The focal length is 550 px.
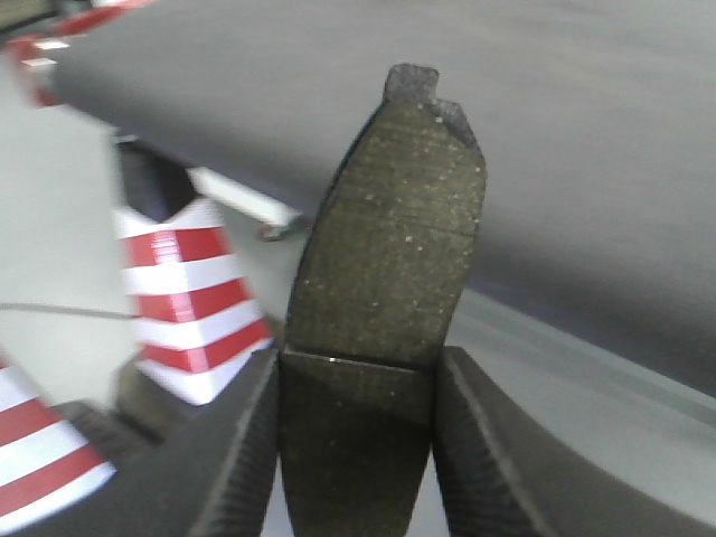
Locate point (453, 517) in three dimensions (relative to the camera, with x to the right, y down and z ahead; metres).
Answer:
(0.017, 0.047, 0.097)

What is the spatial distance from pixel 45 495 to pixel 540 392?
3.205 ft

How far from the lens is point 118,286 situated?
1469 mm

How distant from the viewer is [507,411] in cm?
8.9

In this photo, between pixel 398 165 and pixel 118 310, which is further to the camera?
pixel 118 310

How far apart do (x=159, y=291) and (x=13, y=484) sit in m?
0.35

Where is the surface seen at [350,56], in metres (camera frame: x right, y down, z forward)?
(-0.009, -0.235, 0.674)

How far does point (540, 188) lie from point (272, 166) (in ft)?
0.81

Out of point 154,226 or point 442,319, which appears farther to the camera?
point 154,226

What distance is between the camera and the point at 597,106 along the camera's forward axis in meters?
0.58

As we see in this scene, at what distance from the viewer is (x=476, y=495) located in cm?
8.1

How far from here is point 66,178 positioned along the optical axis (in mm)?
1817

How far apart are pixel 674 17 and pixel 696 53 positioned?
4.13 inches

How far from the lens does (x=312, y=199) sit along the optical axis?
0.50 metres

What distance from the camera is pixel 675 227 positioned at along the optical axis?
449 mm

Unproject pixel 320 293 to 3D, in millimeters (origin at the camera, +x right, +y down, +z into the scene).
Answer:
(-8, 9, 118)

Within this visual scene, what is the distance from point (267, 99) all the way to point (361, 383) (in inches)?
21.09

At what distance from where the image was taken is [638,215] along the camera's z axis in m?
0.46

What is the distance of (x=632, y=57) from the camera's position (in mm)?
662

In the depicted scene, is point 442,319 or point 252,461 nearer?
point 252,461

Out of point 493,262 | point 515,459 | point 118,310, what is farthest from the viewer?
point 118,310

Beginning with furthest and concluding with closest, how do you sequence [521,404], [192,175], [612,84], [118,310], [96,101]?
[118,310] → [521,404] → [192,175] → [96,101] → [612,84]

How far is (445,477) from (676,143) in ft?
1.77
